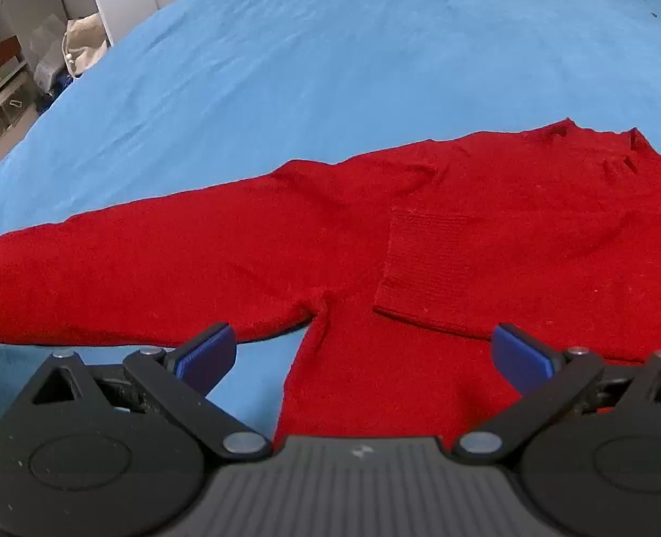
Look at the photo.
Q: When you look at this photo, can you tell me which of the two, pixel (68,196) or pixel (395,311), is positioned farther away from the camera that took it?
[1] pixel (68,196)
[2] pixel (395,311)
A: [1]
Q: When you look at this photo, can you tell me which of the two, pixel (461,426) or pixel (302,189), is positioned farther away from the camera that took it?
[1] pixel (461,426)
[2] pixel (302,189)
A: [2]
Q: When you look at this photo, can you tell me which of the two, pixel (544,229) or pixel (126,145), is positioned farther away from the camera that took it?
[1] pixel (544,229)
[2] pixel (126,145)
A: [2]
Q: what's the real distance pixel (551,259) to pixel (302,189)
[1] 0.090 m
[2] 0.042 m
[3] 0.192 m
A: [3]
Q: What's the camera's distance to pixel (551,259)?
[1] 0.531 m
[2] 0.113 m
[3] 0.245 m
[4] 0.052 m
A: [3]
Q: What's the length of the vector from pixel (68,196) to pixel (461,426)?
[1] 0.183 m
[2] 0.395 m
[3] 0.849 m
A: [2]
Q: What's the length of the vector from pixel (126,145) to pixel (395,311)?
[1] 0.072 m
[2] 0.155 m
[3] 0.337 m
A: [3]
